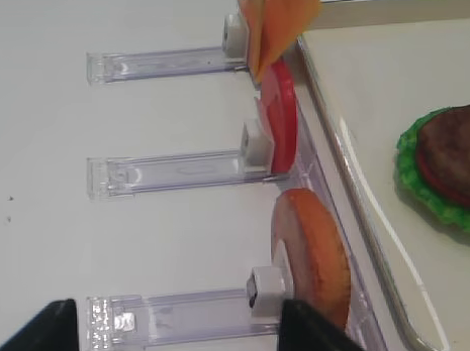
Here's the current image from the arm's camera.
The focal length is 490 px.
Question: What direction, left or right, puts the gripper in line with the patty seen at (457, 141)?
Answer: The patty seen at (457, 141)? right.

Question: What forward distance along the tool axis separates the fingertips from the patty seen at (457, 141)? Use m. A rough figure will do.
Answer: 0.24 m ahead.

